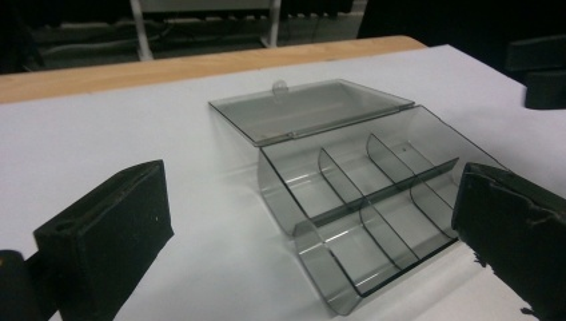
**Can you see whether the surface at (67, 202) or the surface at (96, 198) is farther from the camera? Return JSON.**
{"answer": "surface at (67, 202)"}

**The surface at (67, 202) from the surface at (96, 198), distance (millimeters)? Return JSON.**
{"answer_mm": 189}

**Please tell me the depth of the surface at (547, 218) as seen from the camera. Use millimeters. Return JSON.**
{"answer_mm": 60}

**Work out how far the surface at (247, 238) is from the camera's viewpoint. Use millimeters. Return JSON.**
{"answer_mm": 211}

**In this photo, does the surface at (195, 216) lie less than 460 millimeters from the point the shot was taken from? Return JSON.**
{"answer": true}

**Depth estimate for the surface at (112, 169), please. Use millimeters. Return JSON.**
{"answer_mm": 240}

